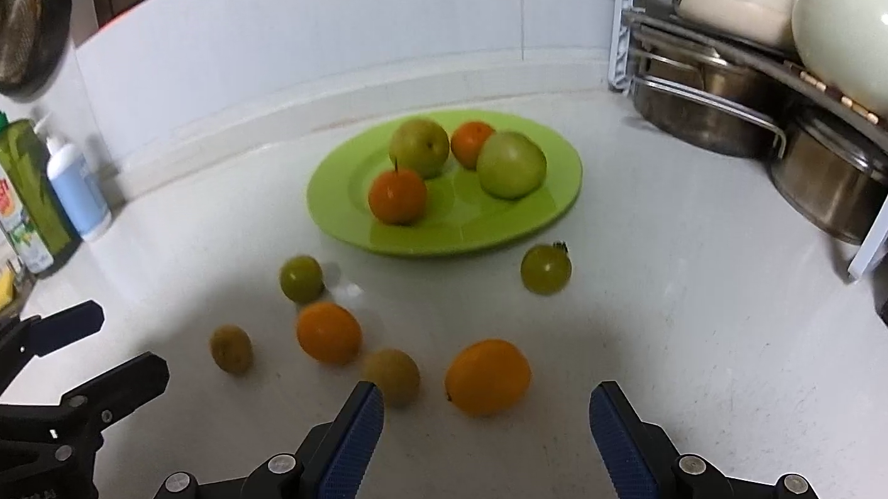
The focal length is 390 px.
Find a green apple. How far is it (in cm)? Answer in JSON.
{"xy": [510, 163], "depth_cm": 25.6}
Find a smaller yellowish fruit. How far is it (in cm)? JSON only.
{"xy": [392, 370], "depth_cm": 16.7}
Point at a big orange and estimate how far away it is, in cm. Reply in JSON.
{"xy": [329, 333], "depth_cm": 17.8}
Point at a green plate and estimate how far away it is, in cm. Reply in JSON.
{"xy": [465, 220], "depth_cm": 26.6}
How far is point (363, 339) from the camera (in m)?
0.21
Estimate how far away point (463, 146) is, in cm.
29.6
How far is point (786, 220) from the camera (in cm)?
27.8
